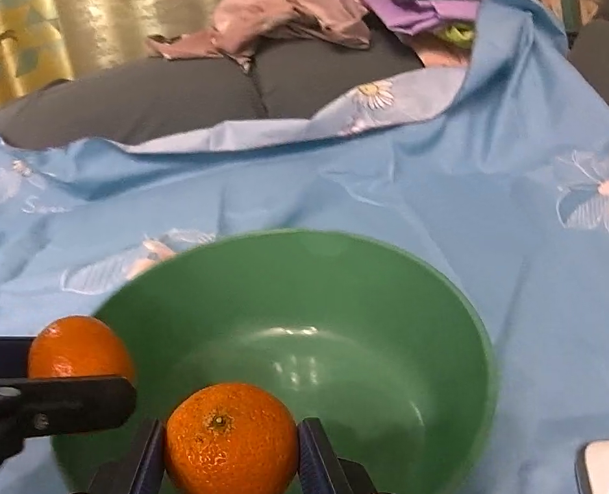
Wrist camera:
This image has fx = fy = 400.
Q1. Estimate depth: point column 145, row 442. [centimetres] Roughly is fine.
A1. The camera is 9 centimetres from point column 145, row 442.

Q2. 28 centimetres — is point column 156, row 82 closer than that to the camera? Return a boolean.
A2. false

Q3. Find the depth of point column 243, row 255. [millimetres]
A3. The depth is 258 millimetres.

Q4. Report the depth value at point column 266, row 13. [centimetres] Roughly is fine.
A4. It's roughly 55 centimetres from the lens.

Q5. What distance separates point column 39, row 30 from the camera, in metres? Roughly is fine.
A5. It's 0.80 metres away.

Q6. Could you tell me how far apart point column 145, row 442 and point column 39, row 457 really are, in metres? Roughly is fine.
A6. About 0.19 metres apart.

